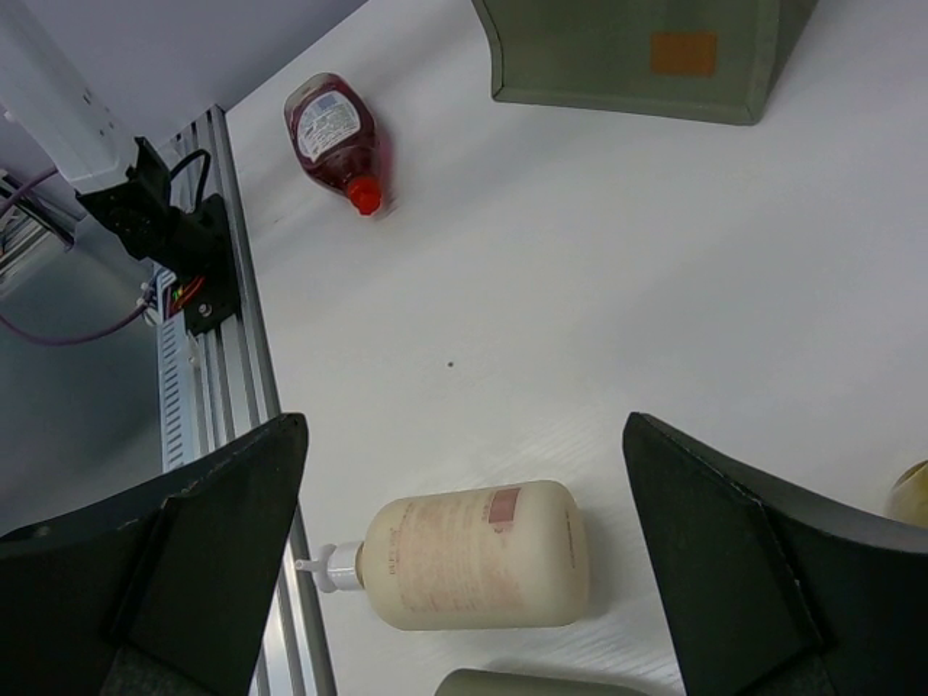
How far from the camera would you say the cream bottle seen at column 487, row 557 is? Roughly is fine. Reply in plain English. It's 29 centimetres away.
How wide is the cream bottle seen at column 487, row 557, so I know how far to open the claw? Roughly is fine. Reply in plain English. Looks like 7 centimetres.
Figure out the length of the cream bottle seen at column 487, row 557. Roughly is fine. Reply in plain English. Around 17 centimetres, longest side.
Checking: how far is the cream bottle seen at column 487, row 557 from the red bottle seen at column 334, row 129? Roughly is fine. Reply in plain English. Looks like 46 centimetres.
